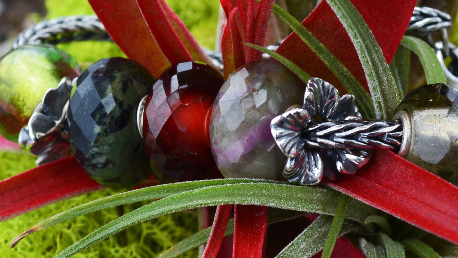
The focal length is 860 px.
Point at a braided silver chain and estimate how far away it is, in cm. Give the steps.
Location: (353, 134)
Edges: (302, 136), (402, 134)
Size in the image = sqrt((402 - 302)^2 + (136 - 134)^2) = 100 px
True size: about 1.0 cm
Depth = focal length * true size / size in the image = 860 * 1.0 / 100 = 8.6 cm
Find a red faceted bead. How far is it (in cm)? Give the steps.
Location: (182, 123)
Edges: (176, 181), (187, 62)
Size in the image = sqrt((187 - 176)^2 + (181 - 62)^2) = 120 px
True size: about 1.3 cm
Depth = focal length * true size / size in the image = 860 * 1.3 / 120 = 9.3 cm
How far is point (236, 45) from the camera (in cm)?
9.9
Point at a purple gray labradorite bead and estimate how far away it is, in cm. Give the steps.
Location: (252, 120)
Edges: (236, 178), (268, 60)
Size in the image = sqrt((268 - 236)^2 + (178 - 60)^2) = 122 px
True size: about 1.3 cm
Depth = focal length * true size / size in the image = 860 * 1.3 / 122 = 9.2 cm
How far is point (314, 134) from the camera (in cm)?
8.9
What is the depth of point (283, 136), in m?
0.09
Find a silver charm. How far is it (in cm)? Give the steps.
Location: (325, 144)
Edges: (313, 184), (323, 80)
Size in the image = sqrt((323 - 313)^2 + (184 - 80)^2) = 104 px
True size: about 1.1 cm
Depth = focal length * true size / size in the image = 860 * 1.1 / 104 = 9.1 cm
